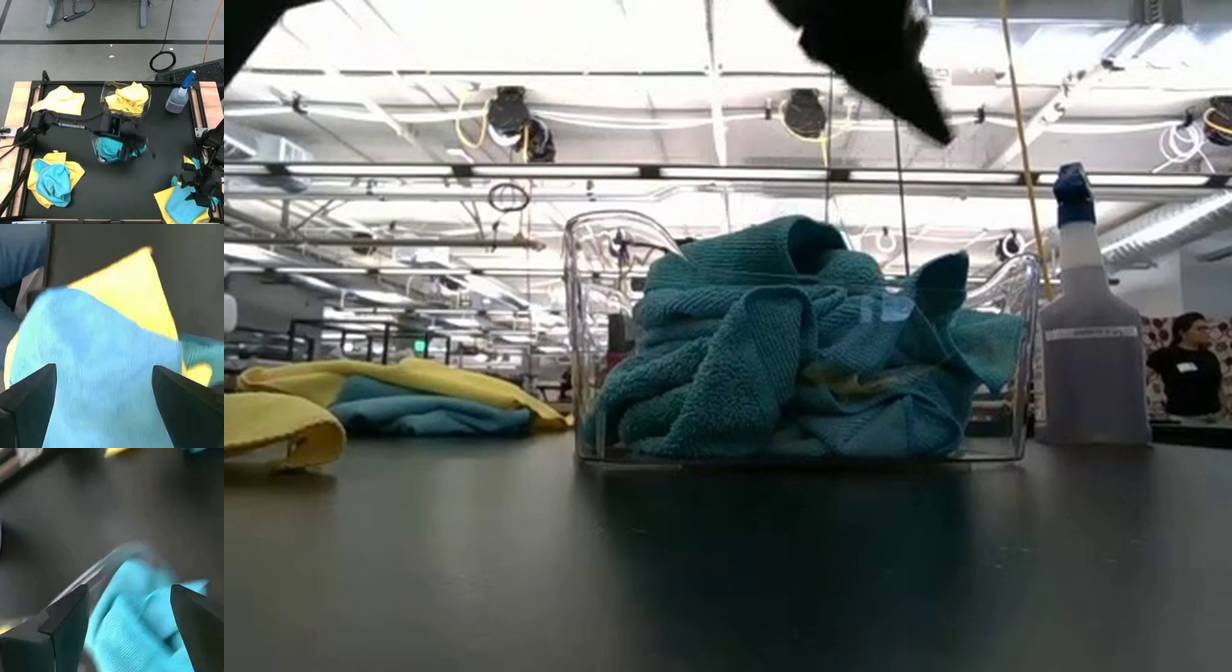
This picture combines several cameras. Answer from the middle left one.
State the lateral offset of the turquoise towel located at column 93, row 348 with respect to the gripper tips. 0.6 cm to the left.
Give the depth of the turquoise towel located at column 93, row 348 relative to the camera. 16.8 cm.
